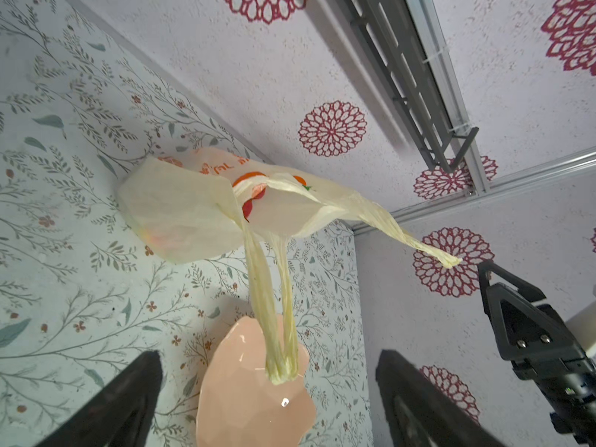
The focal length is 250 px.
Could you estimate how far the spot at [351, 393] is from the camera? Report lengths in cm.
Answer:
67.5 cm.
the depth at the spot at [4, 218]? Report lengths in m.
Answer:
0.248 m.
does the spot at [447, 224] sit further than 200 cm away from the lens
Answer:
Nope.
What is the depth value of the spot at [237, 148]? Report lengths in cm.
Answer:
57.6 cm.
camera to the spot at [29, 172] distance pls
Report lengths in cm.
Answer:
27.5 cm.
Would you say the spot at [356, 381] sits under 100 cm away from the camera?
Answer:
Yep.
